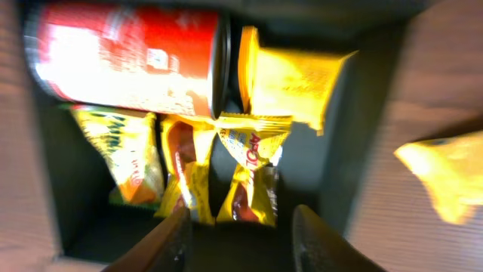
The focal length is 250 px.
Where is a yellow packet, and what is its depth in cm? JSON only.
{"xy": [443, 159], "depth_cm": 18.3}
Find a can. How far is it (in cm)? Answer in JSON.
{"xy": [121, 56], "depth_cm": 13.1}
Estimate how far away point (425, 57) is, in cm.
17.8
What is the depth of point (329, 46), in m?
0.18
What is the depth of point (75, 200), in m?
0.18
